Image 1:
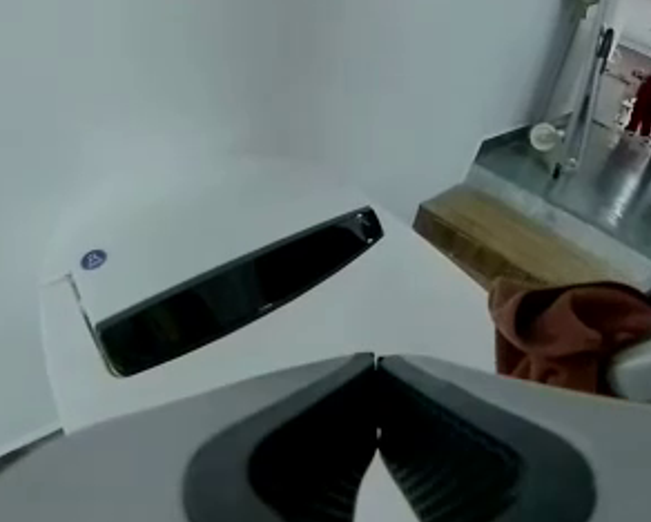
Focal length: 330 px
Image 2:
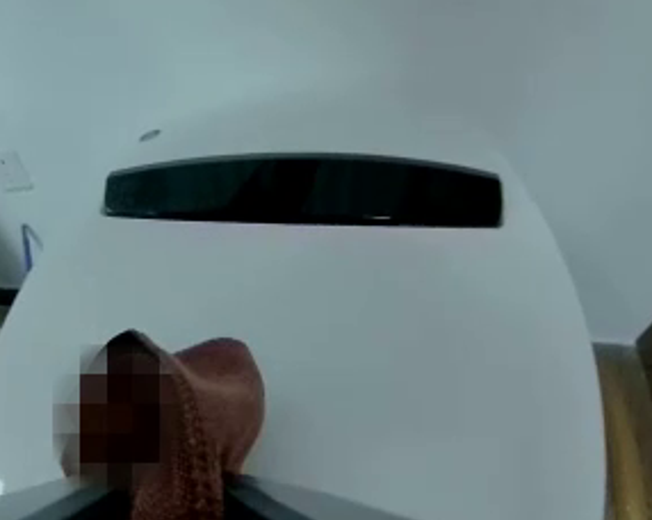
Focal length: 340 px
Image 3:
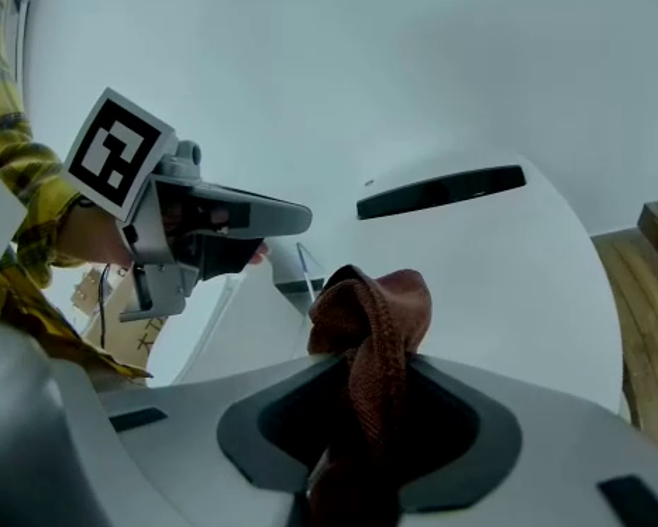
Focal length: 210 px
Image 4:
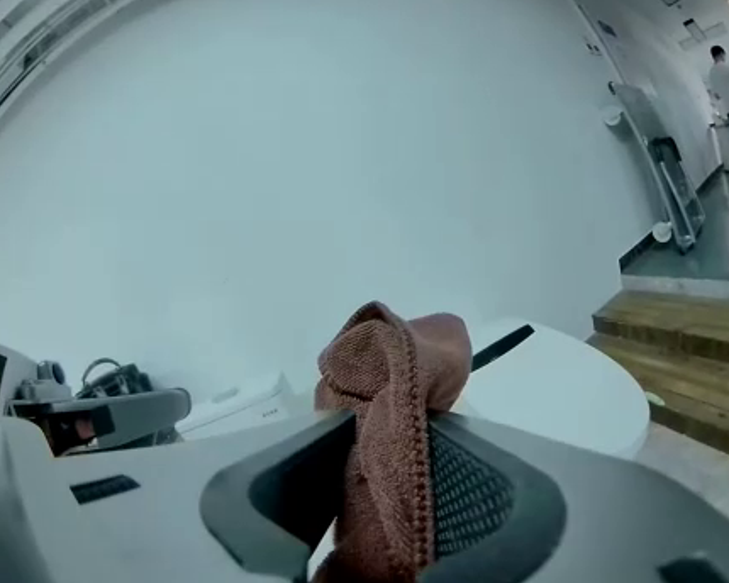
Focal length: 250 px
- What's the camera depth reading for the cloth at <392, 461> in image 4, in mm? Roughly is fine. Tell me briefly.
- Approximately 79mm.
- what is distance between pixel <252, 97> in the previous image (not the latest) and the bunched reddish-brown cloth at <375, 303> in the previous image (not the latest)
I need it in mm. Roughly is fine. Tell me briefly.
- Approximately 638mm.
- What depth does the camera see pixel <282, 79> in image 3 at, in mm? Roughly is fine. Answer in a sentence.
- Its depth is about 422mm.
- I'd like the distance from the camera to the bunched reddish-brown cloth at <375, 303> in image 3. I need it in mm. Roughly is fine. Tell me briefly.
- 101mm, roughly.
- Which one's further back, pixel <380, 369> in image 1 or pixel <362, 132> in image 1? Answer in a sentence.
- Pixel <362, 132> in image 1 lies farther out.
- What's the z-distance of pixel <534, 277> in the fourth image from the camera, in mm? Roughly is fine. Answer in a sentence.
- It's about 976mm away.
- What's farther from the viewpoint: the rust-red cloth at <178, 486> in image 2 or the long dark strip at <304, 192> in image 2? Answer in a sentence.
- The long dark strip lies farther out.
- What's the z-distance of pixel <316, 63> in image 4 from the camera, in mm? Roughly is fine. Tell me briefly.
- 769mm or so.
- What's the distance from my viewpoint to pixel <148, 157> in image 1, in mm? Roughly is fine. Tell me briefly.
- Roughly 371mm.
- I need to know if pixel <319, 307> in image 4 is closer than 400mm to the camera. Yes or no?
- No.
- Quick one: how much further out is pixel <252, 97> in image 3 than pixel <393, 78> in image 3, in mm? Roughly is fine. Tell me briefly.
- by 130mm
